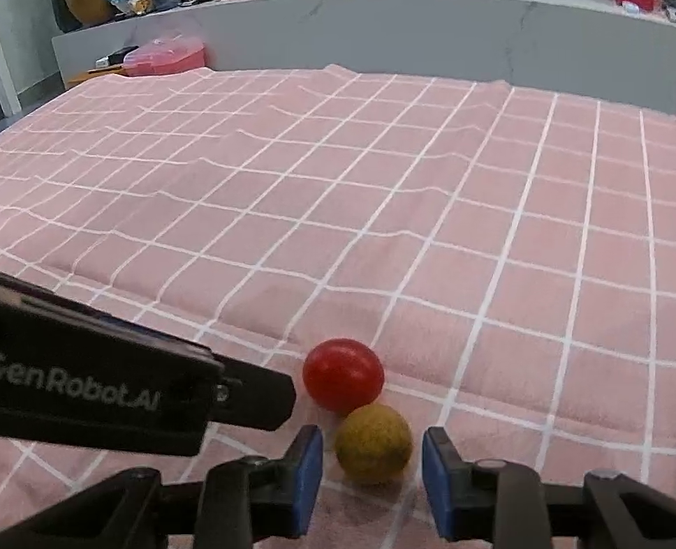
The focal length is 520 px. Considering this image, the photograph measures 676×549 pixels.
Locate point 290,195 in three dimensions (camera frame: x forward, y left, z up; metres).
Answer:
(0.320, 0.029, 0.049)

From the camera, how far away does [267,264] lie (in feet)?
0.878

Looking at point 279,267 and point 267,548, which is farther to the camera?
point 279,267

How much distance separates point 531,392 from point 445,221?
119mm

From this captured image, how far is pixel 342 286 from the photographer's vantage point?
0.246m

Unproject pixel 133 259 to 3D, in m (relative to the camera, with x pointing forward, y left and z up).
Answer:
(0.286, 0.118, 0.010)

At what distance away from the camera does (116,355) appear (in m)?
0.082

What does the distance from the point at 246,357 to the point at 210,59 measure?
1948mm

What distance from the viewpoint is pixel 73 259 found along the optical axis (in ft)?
0.978

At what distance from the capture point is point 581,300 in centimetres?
22.0

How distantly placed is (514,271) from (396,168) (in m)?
0.122

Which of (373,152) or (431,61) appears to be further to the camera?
(431,61)

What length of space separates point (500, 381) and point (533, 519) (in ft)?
0.420

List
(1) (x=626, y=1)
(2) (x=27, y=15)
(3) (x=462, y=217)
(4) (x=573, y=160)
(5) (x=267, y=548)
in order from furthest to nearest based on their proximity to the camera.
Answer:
(2) (x=27, y=15)
(1) (x=626, y=1)
(4) (x=573, y=160)
(3) (x=462, y=217)
(5) (x=267, y=548)

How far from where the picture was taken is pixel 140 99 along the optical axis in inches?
21.07

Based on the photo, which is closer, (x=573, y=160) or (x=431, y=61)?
(x=573, y=160)

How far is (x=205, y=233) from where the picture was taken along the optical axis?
11.75 inches

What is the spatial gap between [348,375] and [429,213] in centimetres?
13.2

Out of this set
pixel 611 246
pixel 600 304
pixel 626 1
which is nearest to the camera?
pixel 600 304

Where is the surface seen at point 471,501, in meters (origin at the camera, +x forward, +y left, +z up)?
(0.087, -0.024, -0.041)

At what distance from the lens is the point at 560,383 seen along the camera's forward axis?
0.186m

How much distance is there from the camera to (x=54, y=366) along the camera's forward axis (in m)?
0.072
